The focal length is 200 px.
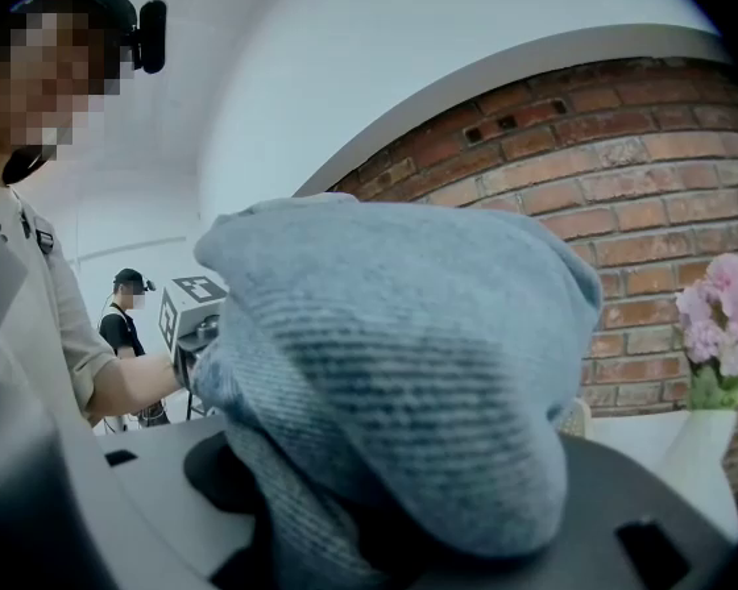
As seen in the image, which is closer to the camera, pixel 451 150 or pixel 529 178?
pixel 529 178

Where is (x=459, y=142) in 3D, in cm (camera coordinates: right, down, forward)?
(19.5, -33.0, 35.7)

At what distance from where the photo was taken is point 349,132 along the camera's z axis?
36.6 cm

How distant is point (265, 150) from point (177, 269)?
1730 mm

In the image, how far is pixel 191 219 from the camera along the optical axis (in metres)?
1.727

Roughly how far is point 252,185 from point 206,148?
138.4cm

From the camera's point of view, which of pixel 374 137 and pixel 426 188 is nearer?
pixel 374 137

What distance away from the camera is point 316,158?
1.452 feet

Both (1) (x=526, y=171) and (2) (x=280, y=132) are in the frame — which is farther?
(2) (x=280, y=132)

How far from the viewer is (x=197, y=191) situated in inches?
69.23

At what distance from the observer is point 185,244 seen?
1.610m

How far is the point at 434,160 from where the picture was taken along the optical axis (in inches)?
15.84

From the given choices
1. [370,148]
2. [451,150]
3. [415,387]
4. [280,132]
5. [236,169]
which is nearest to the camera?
[415,387]

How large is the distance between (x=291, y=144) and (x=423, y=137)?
0.374 m

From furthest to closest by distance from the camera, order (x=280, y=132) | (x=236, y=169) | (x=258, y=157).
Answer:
(x=236, y=169) > (x=258, y=157) > (x=280, y=132)

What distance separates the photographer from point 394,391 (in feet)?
0.159

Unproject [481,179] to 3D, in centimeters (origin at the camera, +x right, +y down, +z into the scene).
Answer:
(23.0, -23.8, 35.2)

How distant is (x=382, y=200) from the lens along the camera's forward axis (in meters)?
0.514

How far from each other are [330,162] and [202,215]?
214.4cm

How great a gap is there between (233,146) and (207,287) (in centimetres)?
110.6

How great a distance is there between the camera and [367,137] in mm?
372

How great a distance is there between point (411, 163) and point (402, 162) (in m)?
0.026

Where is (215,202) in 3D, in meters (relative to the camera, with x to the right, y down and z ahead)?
(-1.120, -0.705, 1.184)
